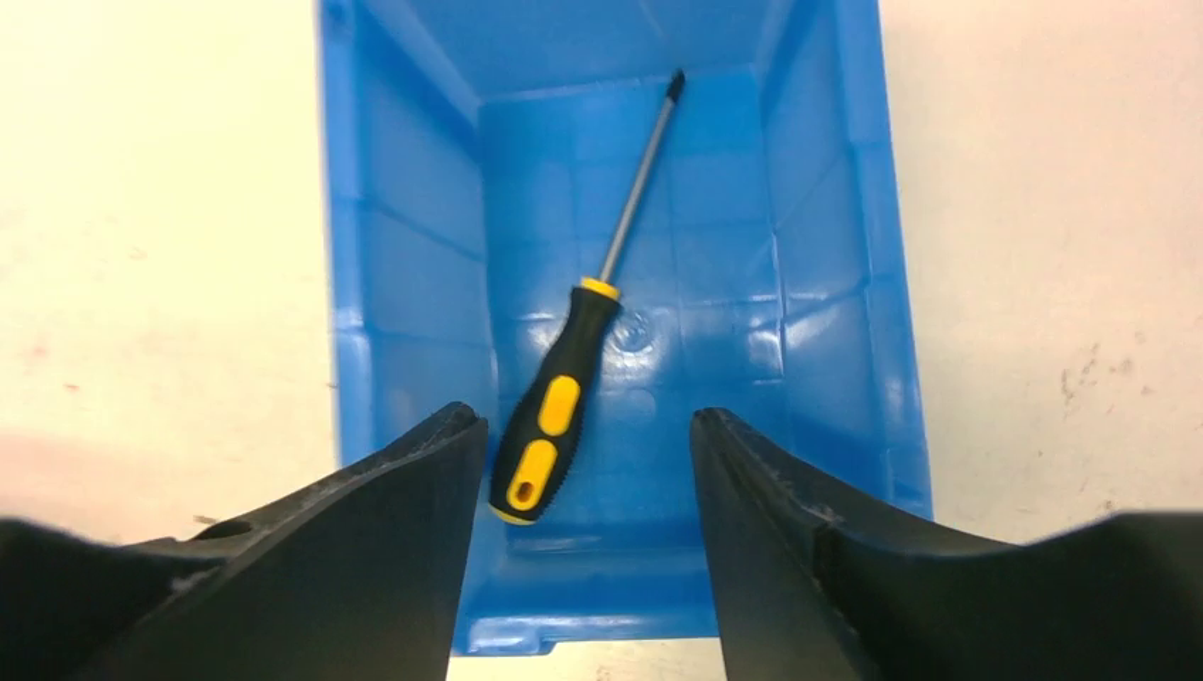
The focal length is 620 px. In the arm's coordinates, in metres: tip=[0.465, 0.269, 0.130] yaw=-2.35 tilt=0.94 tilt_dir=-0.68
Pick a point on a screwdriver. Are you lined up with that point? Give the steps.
Screwdriver: at (541, 439)
Where the gripper would land, going straight down: (623, 398)
Error right in the image ≈ -0.030 m
Error up in the image ≈ -0.015 m
Image right, in the arm's axes = (cos(yaw), sin(yaw)) = (cos(-2.35), sin(-2.35)) = (-0.703, -0.711)
Image up, in the arm's axes = (-sin(yaw), cos(yaw)) = (0.711, -0.703)
Move = error right × image right + error up × image up = -0.030 × (-0.703, -0.711) + (-0.015) × (0.711, -0.703) = (0.010, 0.032) m
New position = tip + move = (0.465, 0.269) + (0.010, 0.032) = (0.475, 0.301) m
Length of the move = √(0.010² + 0.032²) = 0.034 m
Lined up (within 0.02 m)? 0.034 ≥ 0.02, so no
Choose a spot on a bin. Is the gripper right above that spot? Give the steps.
Bin: at (494, 95)
Where the gripper would land, going straight down: (623, 398)
Error right in the image ≈ -0.056 m
Error up in the image ≈ 0.133 m
Image right, in the arm's axes = (cos(yaw), sin(yaw)) = (cos(-2.35), sin(-2.35)) = (-0.703, -0.711)
Image up, in the arm's axes = (-sin(yaw), cos(yaw)) = (0.711, -0.703)
Move = error right × image right + error up × image up = -0.056 × (-0.703, -0.711) + 0.133 × (0.711, -0.703) = (0.134, -0.054) m
New position = tip + move = (0.465, 0.269) + (0.134, -0.054) = (0.599, 0.215) m
Length of the move = √(0.134² + (-0.054)²) = 0.144 m
Lined up (within 0.02 m)? 0.144 ≥ 0.02, so no
